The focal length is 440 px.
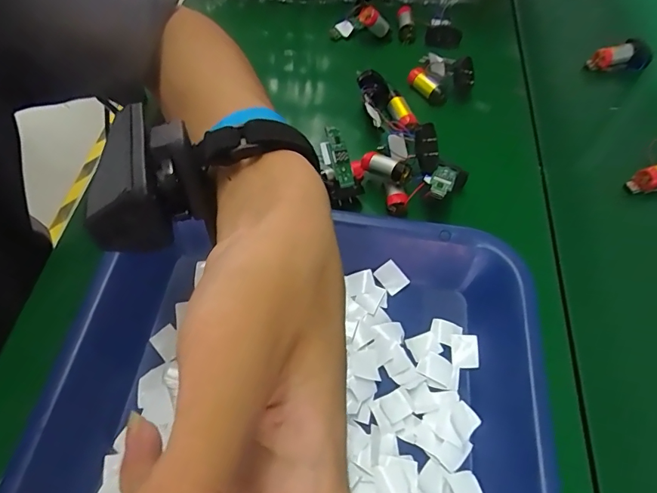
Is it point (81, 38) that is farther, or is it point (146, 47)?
point (146, 47)

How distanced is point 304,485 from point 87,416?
0.183 metres

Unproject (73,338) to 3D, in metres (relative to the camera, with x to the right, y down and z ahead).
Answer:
(-0.132, 0.048, 0.223)

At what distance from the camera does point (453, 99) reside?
1.288 ft

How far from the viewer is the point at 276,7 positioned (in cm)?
45.6

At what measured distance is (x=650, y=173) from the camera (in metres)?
0.330

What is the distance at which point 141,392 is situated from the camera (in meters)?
0.241

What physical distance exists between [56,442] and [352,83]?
39.8 centimetres

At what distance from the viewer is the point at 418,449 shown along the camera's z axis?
237 mm

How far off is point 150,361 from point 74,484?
7.0 centimetres

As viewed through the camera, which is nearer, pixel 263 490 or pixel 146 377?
pixel 263 490

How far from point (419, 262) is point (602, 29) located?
52.0cm

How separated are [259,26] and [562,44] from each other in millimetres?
433

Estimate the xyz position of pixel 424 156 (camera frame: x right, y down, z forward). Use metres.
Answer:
(0.068, -0.063, 0.311)

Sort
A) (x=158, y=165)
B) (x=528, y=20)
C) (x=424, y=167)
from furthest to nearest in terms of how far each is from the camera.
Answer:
(x=528, y=20)
(x=424, y=167)
(x=158, y=165)

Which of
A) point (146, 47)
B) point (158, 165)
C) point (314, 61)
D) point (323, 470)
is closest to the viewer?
point (323, 470)

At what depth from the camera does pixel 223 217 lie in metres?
0.184

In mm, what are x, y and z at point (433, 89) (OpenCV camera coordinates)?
(88, -133, 373)

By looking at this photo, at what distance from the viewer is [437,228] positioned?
27.3 cm

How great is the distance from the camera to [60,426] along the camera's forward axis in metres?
0.233

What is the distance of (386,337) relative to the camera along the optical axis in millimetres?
269

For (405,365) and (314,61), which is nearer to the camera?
(405,365)

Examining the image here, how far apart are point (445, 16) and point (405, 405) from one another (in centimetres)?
38.0
